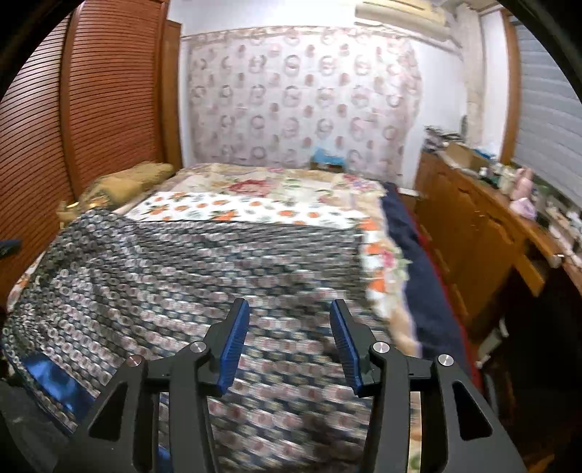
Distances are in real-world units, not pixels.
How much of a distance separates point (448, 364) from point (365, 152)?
2057 mm

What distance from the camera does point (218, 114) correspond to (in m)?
1.804

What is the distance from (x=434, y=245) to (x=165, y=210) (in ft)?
5.537

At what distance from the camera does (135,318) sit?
222mm

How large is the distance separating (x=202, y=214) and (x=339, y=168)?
61.91 inches

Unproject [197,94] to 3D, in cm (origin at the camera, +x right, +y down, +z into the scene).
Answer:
(-90.3, -150.2, 169.7)

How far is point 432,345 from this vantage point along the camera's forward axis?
445mm

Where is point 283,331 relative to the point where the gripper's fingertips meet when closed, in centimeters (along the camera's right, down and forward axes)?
(-0.8, 4.7, 8.8)

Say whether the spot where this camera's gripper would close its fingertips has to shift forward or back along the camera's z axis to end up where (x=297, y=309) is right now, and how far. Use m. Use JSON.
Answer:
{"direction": "forward", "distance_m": 0.110}

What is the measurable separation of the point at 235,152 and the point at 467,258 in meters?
2.089

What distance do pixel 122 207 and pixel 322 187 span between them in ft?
3.344

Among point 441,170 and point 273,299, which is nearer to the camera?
point 273,299

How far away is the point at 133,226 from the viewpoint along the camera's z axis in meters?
0.353

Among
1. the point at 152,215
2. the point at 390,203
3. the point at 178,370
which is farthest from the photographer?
the point at 390,203

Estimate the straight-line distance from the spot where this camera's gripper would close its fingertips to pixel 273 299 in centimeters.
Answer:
12.7

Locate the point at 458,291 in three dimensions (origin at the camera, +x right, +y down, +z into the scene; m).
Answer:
(1.025, 0.265, 1.083)

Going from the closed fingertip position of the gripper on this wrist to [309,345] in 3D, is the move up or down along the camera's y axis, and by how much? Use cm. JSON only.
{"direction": "down", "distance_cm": 5.6}

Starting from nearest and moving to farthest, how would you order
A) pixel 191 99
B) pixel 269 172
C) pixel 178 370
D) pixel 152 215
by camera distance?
1. pixel 178 370
2. pixel 152 215
3. pixel 269 172
4. pixel 191 99

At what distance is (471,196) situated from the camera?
1003 mm

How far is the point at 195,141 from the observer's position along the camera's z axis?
199.2 centimetres

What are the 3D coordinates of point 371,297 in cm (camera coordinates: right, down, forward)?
(9.9, 5.8, 25.6)

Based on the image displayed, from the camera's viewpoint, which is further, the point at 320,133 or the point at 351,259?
the point at 320,133

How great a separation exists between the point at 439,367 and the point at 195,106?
8.040 feet

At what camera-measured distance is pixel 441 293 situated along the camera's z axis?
0.588 meters

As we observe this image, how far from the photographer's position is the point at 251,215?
0.415 m

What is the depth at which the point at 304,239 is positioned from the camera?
13.53 inches

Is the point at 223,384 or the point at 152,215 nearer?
the point at 223,384
